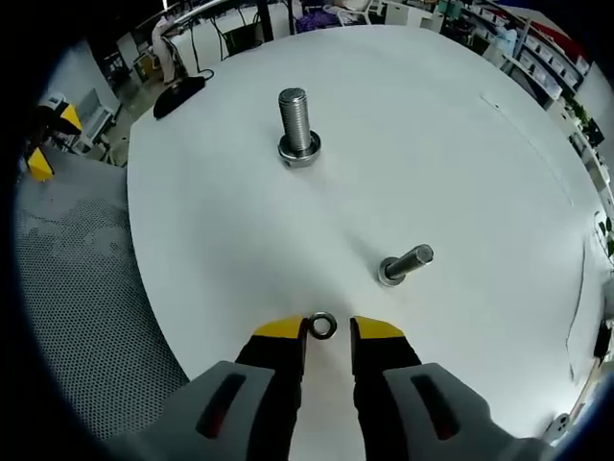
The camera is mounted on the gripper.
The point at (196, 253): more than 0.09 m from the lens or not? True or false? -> true
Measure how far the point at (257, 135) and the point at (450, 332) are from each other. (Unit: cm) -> 24.5 cm
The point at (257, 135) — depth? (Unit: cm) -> 18.4 cm
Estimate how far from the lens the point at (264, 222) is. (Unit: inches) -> 5.9 in
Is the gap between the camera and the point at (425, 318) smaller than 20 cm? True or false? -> true
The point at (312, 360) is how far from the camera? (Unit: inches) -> 4.5 in
